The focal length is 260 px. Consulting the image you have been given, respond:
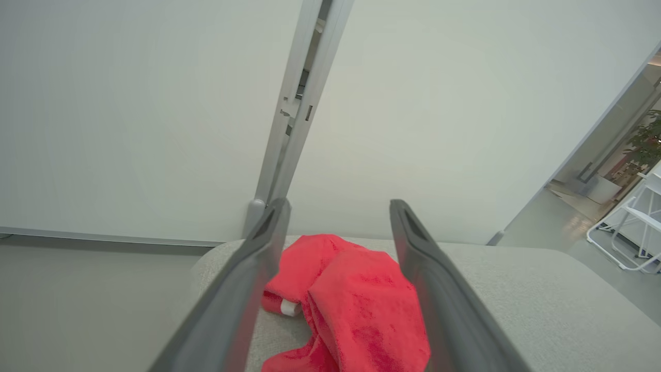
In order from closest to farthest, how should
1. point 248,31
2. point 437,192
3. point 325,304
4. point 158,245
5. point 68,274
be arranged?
1. point 325,304
2. point 248,31
3. point 68,274
4. point 158,245
5. point 437,192

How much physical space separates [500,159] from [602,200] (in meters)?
3.19

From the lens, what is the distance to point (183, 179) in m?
0.55

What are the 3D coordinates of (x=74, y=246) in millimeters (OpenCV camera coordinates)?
(-595, 145, 559)

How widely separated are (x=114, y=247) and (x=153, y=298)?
0.18 metres

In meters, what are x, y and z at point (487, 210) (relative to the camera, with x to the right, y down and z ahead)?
(0.555, 0.094, 0.887)

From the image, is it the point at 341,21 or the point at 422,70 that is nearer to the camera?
the point at 341,21

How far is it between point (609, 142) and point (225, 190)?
3.89 metres

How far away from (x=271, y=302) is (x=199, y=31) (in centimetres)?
43.3

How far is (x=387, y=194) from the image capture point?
725mm

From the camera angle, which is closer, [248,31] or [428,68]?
[248,31]

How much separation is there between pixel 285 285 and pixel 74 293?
0.55 metres

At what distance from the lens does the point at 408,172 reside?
0.70 metres

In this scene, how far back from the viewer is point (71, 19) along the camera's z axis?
13.90 inches

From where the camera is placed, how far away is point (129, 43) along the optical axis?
0.39 metres

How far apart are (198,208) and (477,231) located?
0.95 meters

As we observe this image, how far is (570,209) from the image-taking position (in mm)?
2448

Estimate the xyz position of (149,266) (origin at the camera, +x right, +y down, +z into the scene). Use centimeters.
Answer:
(-43.1, 19.7, 59.0)

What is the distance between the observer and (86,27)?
1.193 ft

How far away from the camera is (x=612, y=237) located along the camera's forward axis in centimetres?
204.0

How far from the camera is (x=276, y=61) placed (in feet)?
1.54

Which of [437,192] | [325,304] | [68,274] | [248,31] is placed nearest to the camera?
[325,304]

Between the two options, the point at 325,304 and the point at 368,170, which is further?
the point at 368,170
